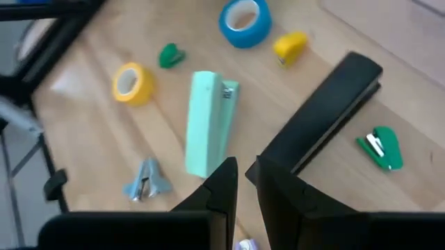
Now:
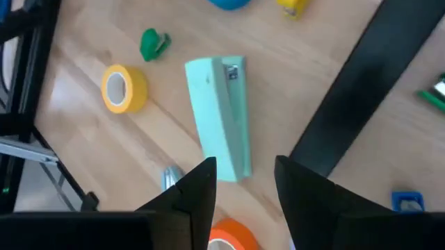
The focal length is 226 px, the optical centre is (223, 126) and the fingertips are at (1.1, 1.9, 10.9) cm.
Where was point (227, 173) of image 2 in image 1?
[200, 170]
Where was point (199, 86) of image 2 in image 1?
[200, 90]
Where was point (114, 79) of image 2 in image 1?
[127, 73]
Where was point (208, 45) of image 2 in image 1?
[215, 68]
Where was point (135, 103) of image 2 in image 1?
[139, 97]
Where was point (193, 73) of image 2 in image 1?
[198, 79]
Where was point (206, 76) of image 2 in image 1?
[207, 84]
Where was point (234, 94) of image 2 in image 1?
[224, 109]
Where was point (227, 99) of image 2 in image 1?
[217, 109]
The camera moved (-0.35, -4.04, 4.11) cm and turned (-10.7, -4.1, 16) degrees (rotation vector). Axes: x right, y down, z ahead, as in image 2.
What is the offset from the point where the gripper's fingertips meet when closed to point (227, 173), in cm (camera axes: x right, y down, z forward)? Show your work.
In image 1: (200, 170)
Lens distortion: small
Without the rotation = (200, 170) rotated by (10.7, 4.1, -16) degrees = (223, 130)
Disparity in y = 130 - 173 = -43 px
Pixels from centre = 130 - 126 = 4 px
Depth = (focal length × move down - pixels from centre × move ahead) / disparity = (226 × (-4.04) - 4 × 4.11) / (-43) = (-913.04 - 16.44) / (-43) = -929.48 / (-43) = 21.6 cm
Right of the camera = (x - centre x) × depth / focal length = (227 - 223) × 21.6 / 226 = 0.4 cm
Down from the camera = (y - centre y) × depth / focal length = (173 - 126) × 21.6 / 226 = 4.5 cm
From the fingertips = (right, down, depth) - fingertips = (0.4, 4.5, 21.6) - (1.1, 1.9, 10.9) = (-0.7, 2.6, 10.7) cm
Between the fingers? no
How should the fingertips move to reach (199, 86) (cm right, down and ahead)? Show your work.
In image 1: (200, 90)
Lens distortion: small
Without the rotation = (200, 90) rotated by (10.7, 4.1, -16) degrees = (200, 52)
Disparity in y = 52 - 86 = -34 px
Pixels from centre = 52 - 126 = -74 px
Depth = (focal length × move down - pixels from centre × move ahead) / disparity = (226 × (-4.04) - (-74) × 4.11) / (-34) = (-913.04 - (-304.14)) / (-34) = -608.9 / (-34) = 17.9 cm
Right of the camera = (x - centre x) × depth / focal length = (199 - 223) × 17.9 / 226 = -1.9 cm
Down from the camera = (y - centre y) × depth / focal length = (86 - 126) × 17.9 / 226 = -3.2 cm
From the fingertips = (right, down, depth) - fingertips = (-1.9, -3.2, 17.9) - (1.1, 1.9, 10.9) = (-3.0, -5.1, 7.0) cm
Between the fingers? no
